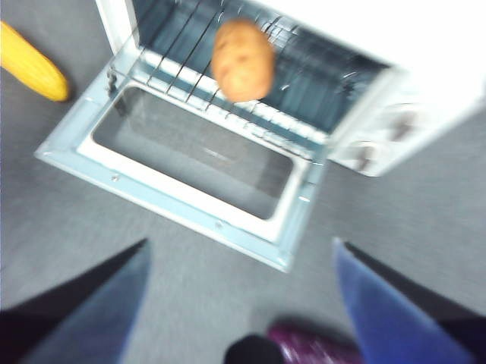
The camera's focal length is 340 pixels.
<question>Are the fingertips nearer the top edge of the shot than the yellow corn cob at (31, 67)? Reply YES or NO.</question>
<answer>NO</answer>
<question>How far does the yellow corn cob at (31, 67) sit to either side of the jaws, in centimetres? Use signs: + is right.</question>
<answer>-25.0</answer>
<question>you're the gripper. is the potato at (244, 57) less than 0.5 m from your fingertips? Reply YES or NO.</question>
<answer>YES</answer>
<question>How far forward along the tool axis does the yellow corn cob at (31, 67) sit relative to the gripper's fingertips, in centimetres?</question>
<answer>30.2</answer>
